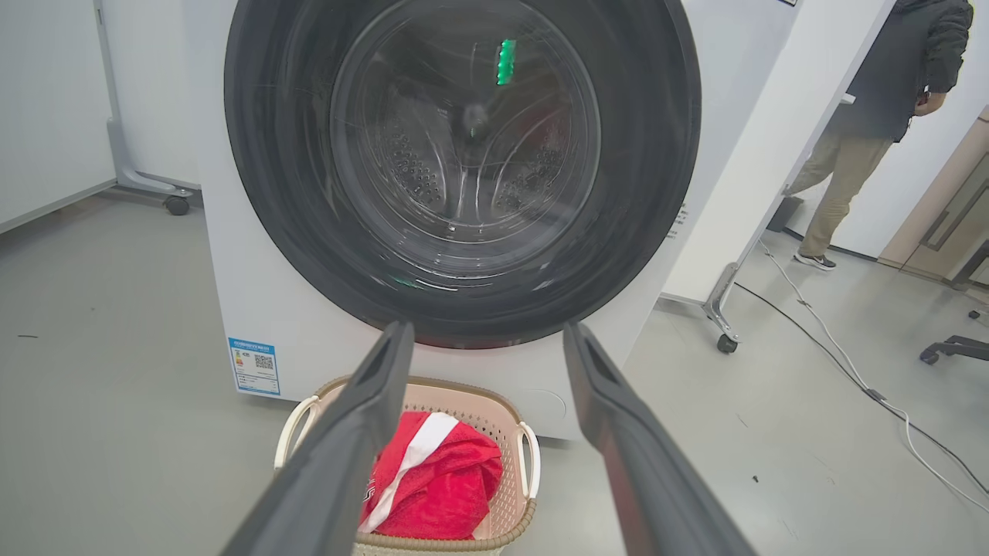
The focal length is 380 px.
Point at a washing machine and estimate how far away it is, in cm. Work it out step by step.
Position in the image: (448, 141)
Endpoints: (206, 218), (689, 218)
Span in the image = 689 − 206 = 483 px
Physical span ≈ 58.7 cm
Distance = focal length × physical span / span in the image = 380 × 58.7 / 483 = 46.2 cm
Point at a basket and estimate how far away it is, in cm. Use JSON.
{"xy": [468, 402], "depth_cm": 54.4}
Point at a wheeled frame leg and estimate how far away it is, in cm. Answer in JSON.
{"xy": [729, 340], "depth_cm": 106.8}
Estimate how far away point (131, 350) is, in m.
0.568
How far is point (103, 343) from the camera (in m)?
0.571
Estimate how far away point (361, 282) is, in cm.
46.6
